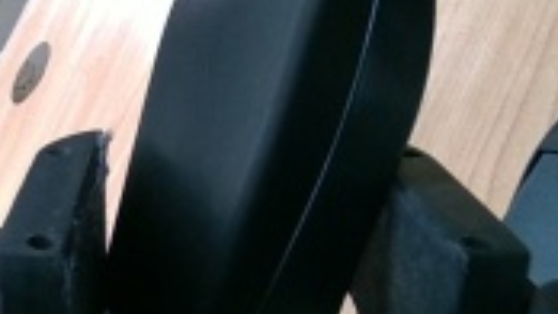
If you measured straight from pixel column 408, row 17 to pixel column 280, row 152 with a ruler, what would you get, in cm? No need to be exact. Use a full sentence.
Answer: The straight-line distance between pixel column 408, row 17 and pixel column 280, row 152 is 2 cm.
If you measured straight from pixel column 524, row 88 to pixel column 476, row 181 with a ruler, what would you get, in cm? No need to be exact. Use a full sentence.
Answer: The straight-line distance between pixel column 524, row 88 and pixel column 476, row 181 is 3 cm.
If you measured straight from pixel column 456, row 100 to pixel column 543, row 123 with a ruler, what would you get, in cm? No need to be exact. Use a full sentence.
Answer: The straight-line distance between pixel column 456, row 100 and pixel column 543, row 123 is 3 cm.
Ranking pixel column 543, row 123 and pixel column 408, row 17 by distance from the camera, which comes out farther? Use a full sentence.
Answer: Out of pixel column 543, row 123 and pixel column 408, row 17, the one further from the camera is pixel column 543, row 123.
